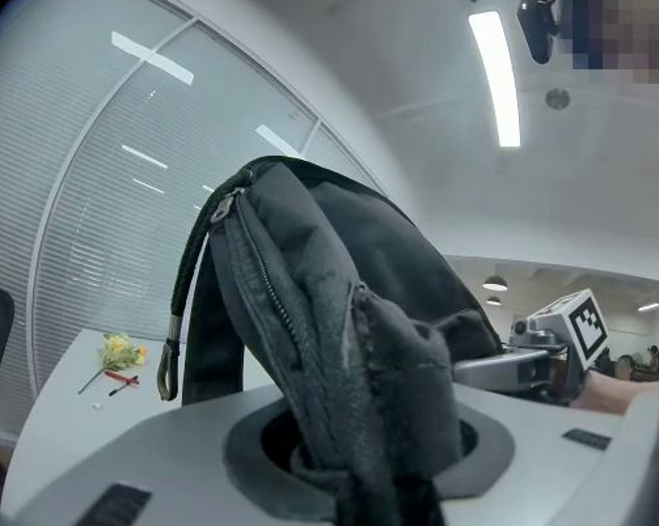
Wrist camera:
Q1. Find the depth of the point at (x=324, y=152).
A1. 1.41 m

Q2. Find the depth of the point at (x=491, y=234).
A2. 2.07 m

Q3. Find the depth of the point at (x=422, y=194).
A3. 2.66 m

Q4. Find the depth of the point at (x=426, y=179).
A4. 2.51 m

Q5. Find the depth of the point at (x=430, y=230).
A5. 2.64 m

